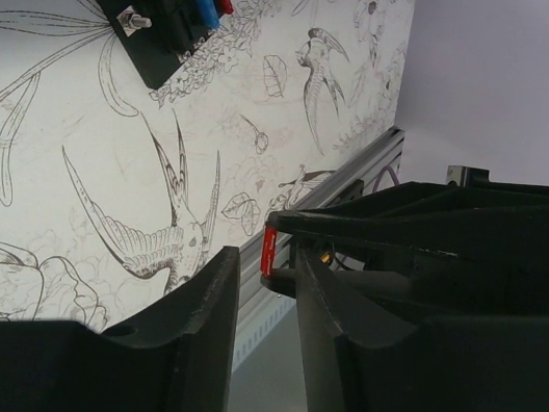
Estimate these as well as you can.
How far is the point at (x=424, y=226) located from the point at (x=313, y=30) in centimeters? 30.4 cm.
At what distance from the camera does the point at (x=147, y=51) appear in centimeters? 23.2 cm.
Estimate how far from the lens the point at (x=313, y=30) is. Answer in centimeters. 38.7 cm.
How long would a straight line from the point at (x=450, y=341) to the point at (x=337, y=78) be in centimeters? 46.0 cm.
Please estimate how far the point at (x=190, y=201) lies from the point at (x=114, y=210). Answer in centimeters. 7.0 cm.
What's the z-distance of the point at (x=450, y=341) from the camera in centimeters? 3.3 cm.
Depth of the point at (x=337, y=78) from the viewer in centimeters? 46.2 cm.
